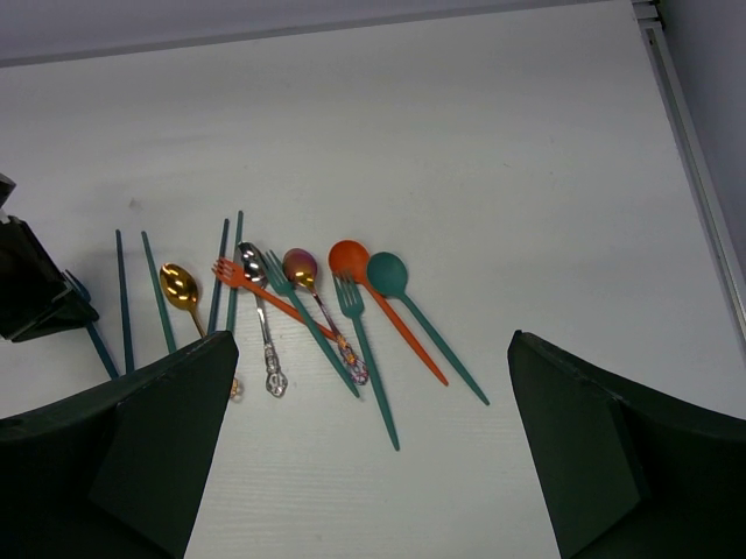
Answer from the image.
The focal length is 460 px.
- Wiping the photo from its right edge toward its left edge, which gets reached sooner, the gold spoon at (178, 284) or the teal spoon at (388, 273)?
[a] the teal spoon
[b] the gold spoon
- a
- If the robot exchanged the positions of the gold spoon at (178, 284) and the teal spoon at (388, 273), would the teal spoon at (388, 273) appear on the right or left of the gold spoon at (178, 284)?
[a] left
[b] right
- a
